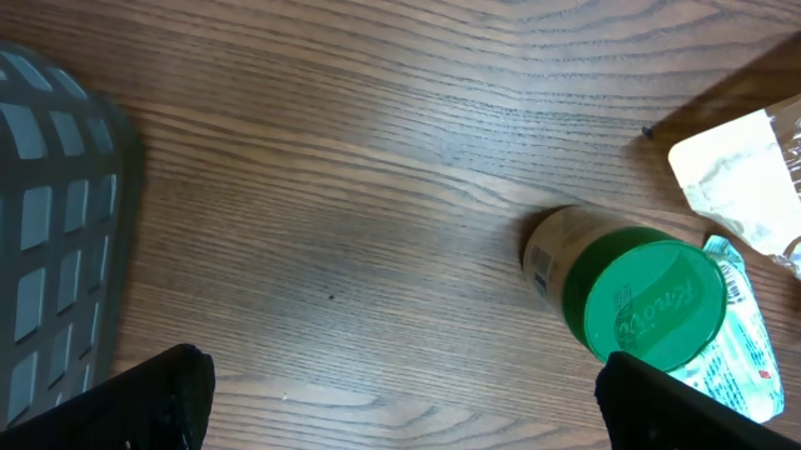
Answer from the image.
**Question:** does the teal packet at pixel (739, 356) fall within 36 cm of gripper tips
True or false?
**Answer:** True

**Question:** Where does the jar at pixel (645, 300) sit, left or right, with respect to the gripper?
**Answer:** right

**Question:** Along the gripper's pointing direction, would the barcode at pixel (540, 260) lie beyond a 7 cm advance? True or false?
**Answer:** True

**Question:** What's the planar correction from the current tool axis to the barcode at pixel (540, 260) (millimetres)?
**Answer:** right 78; down 45

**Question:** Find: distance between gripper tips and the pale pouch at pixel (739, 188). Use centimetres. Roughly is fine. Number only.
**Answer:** 22

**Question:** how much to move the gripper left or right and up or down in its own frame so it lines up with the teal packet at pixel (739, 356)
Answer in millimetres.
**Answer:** right 208; down 109

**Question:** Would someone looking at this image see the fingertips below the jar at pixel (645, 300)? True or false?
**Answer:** True

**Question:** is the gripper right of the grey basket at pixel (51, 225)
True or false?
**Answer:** True

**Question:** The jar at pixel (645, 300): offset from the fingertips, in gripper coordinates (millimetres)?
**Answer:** right 108; down 36; forward 75

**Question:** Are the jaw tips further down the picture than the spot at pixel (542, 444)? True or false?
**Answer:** False

